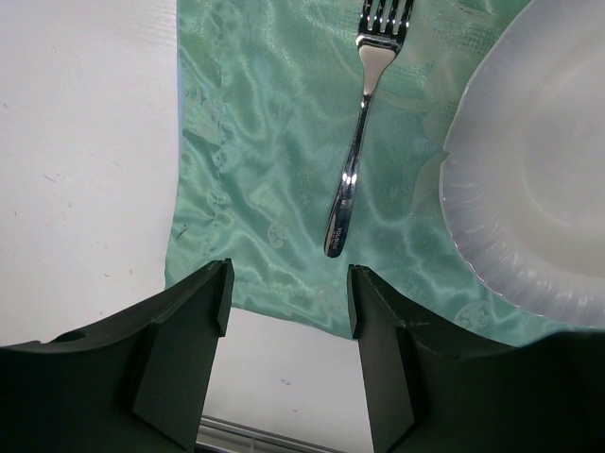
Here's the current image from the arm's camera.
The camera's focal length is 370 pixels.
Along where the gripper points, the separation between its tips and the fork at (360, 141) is 4.1 inches.
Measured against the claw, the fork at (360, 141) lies right.
